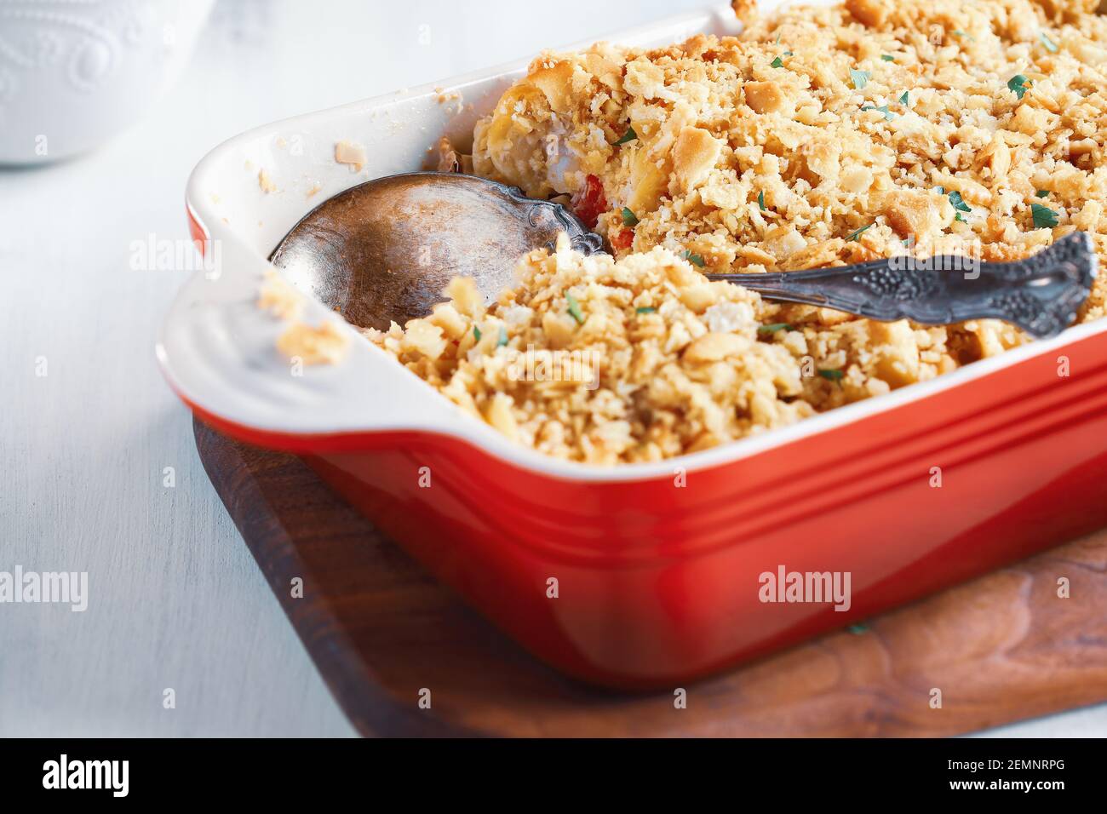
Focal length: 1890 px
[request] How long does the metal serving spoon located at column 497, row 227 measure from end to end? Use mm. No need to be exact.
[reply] 224 millimetres.
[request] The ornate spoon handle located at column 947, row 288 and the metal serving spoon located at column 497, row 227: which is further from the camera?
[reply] The metal serving spoon.
